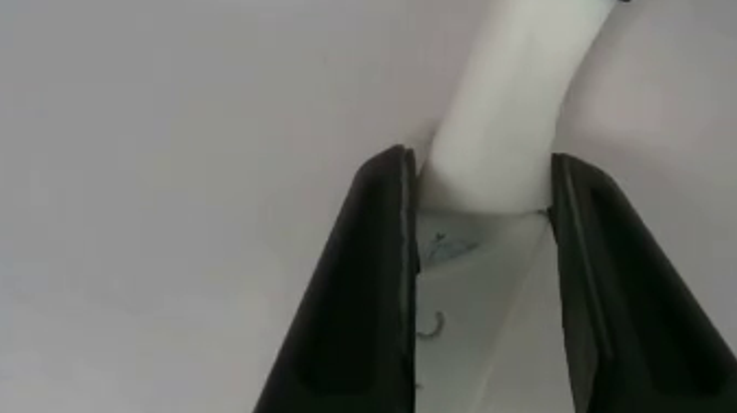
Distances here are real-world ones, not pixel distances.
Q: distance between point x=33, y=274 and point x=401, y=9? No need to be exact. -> It's about 99 millimeters.
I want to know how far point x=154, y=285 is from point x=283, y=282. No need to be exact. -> About 28 millimeters.
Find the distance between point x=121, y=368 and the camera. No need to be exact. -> That's 166 millimeters.
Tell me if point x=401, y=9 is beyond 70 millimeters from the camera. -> yes
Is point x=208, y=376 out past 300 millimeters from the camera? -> no
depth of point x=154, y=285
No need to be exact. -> The depth is 162 millimeters.
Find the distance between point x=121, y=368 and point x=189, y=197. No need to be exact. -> Just about 43 millimeters.
